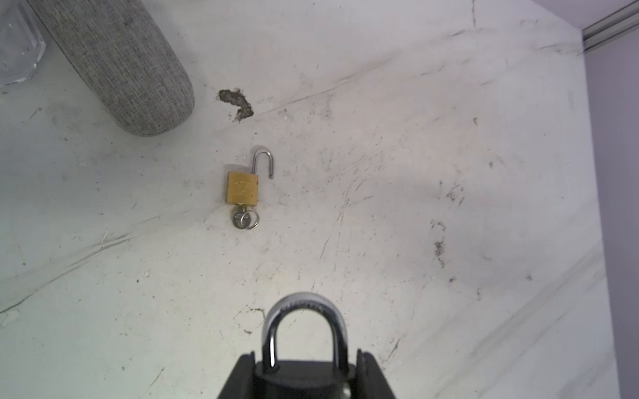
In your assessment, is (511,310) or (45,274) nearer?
(45,274)

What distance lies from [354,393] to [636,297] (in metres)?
0.655

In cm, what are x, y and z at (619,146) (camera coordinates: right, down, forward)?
(51.3, -8.4, 53.3)

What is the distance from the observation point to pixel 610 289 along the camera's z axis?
516 mm

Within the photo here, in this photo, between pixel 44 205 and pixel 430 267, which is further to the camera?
pixel 430 267

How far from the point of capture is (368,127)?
0.313m

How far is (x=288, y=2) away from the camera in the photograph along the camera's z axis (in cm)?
29.2

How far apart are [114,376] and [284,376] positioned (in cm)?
17.8

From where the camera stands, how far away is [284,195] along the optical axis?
0.860ft

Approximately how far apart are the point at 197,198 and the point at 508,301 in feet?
1.229

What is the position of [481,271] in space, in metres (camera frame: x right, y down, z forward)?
(0.190, 0.080, 0.357)

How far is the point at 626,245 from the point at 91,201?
29.10 inches

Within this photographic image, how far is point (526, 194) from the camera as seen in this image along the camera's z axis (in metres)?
0.417

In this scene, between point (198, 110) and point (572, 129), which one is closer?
point (198, 110)

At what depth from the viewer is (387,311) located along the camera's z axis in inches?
11.50

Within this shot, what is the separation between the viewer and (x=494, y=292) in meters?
0.362

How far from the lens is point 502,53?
43.5 cm

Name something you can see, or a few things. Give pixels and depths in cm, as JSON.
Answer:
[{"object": "black padlock", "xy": [303, 385], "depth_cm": 7.8}]
